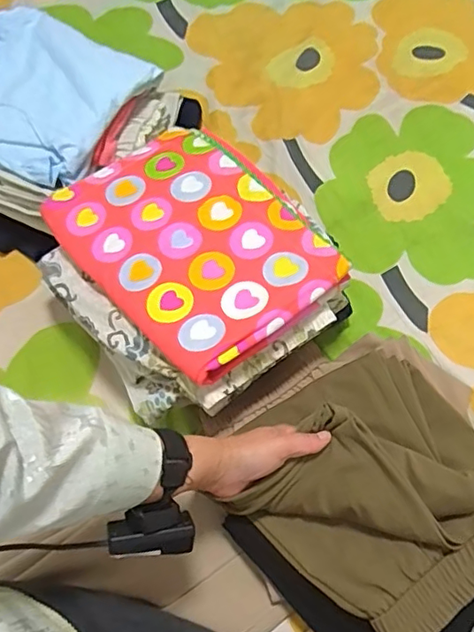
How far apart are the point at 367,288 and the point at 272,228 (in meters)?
0.161

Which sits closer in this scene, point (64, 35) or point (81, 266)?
point (81, 266)

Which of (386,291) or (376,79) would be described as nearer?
(386,291)

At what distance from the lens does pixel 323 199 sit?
0.772 meters

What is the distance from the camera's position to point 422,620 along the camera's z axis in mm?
478

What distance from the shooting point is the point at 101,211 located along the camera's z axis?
2.144 feet

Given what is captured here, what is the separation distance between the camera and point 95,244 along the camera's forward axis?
0.635 m

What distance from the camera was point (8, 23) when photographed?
0.848m

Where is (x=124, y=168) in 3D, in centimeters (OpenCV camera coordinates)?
(-12.8, -16.9, 69.2)

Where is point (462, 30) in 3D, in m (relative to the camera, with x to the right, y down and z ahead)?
(0.351, -0.439, 0.879)

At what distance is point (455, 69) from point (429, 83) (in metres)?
0.049

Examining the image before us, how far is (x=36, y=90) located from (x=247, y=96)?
29.0cm

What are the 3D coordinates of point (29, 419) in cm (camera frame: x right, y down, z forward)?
(-14.2, 7.3, 39.6)

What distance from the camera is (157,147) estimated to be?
704 millimetres

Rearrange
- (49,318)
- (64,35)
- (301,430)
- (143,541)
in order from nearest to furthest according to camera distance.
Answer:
1. (143,541)
2. (301,430)
3. (49,318)
4. (64,35)

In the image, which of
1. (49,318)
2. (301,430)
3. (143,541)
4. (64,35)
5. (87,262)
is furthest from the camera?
(64,35)

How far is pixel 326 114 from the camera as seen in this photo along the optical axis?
33.42 inches

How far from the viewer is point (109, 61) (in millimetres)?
788

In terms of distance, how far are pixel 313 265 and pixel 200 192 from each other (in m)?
0.160

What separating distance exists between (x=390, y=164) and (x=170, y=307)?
1.338 feet

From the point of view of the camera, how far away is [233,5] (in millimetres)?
971

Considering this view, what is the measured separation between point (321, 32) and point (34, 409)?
776 mm

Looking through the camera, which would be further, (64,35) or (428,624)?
(64,35)
